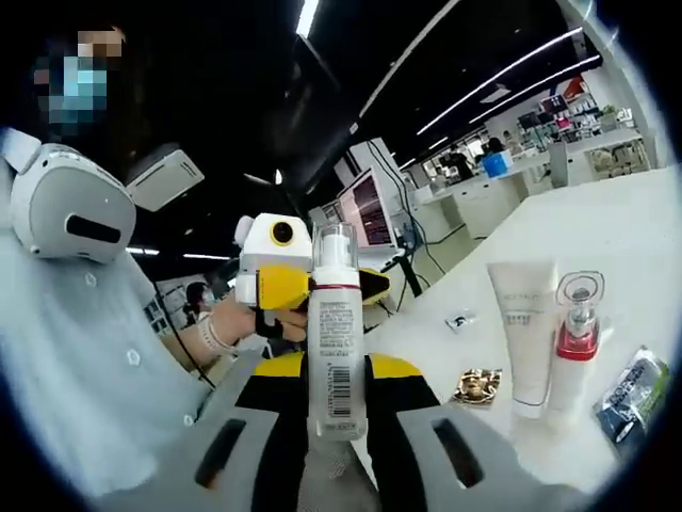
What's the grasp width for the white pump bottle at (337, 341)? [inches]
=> 1.1in
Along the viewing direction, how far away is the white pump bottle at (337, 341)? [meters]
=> 0.102m
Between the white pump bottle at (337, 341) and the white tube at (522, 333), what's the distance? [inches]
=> 5.6in
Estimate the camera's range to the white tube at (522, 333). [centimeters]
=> 12.0cm
